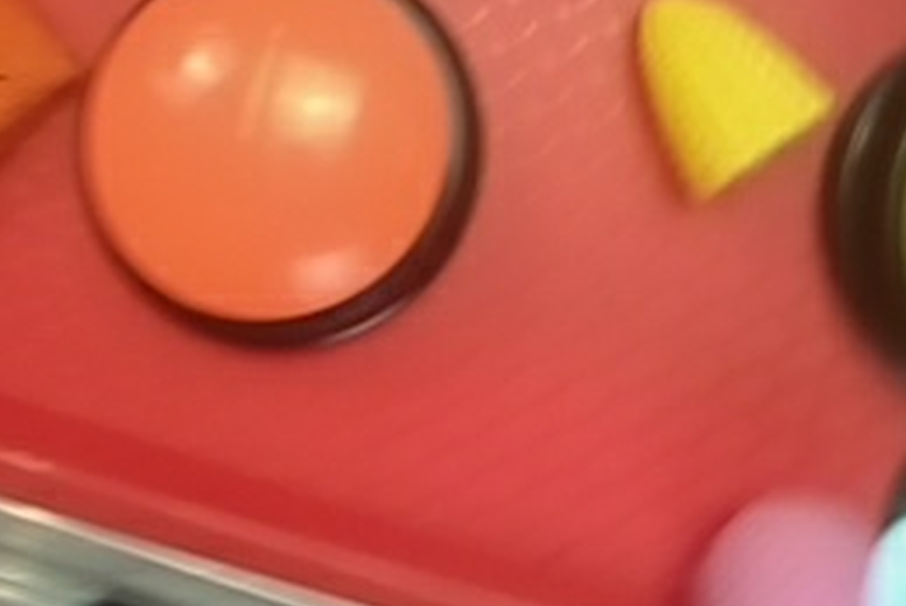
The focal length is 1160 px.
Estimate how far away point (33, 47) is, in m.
0.243
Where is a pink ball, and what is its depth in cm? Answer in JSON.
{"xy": [778, 576], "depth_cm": 23.4}
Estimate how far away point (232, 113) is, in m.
0.221
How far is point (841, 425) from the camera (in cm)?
25.6
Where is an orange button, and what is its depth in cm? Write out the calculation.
Pixel: (281, 138)
Edge pixels: (85, 143), (473, 143)
Apparent span = 473 - 85 = 388 px
Actual span: about 7.6 cm
Depth = focal length * actual span / apparent span = 1160 * 7.6 / 388 = 22.7 cm
